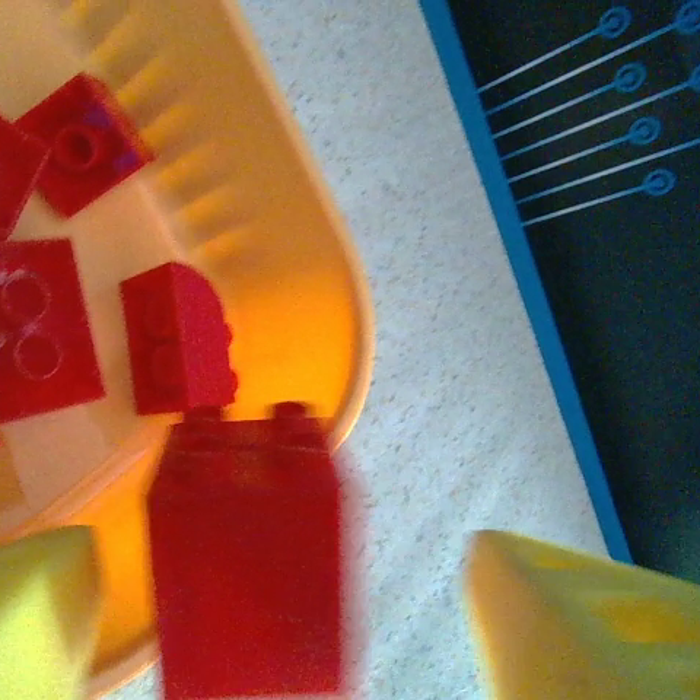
Suppose the image were accidentally flipped top-to-bottom. On which side of centre would the red bricks then be, left or right? left
Would pushing the blurred red brick @ [247, 563] to the right, as seen from the camera, move it toward the red bricks? no
